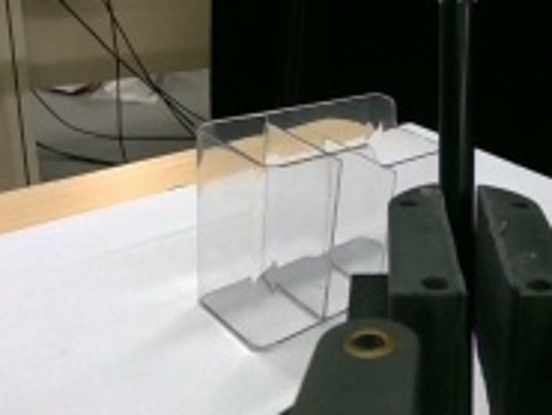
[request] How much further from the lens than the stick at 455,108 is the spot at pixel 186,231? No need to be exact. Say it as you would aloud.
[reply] Thirty-five centimetres
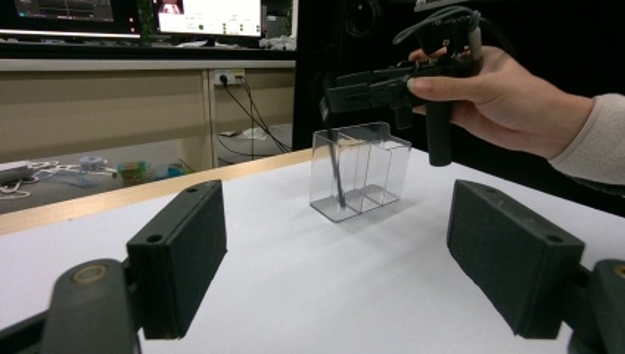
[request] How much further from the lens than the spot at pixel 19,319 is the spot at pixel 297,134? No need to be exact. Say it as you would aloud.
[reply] One hundred thirty-four centimetres
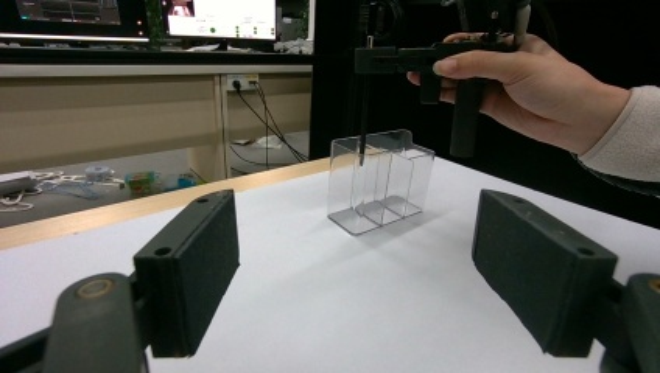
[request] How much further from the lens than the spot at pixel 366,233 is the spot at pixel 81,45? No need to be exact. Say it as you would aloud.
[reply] One hundred eleven centimetres
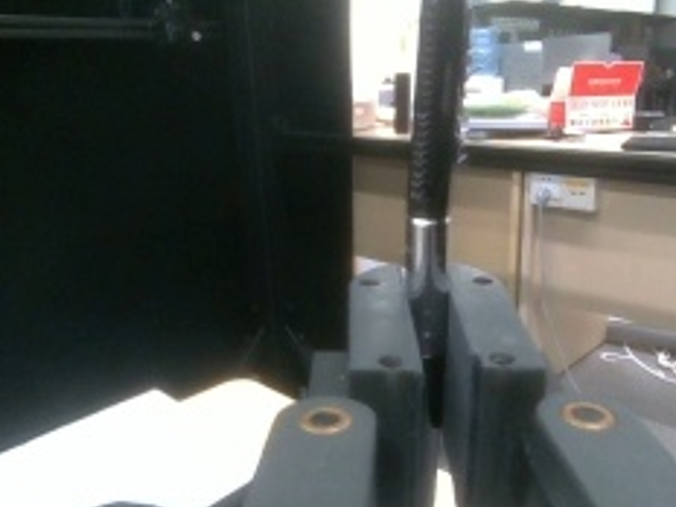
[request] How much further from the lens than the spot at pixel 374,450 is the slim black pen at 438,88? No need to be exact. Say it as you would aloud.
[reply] Three centimetres
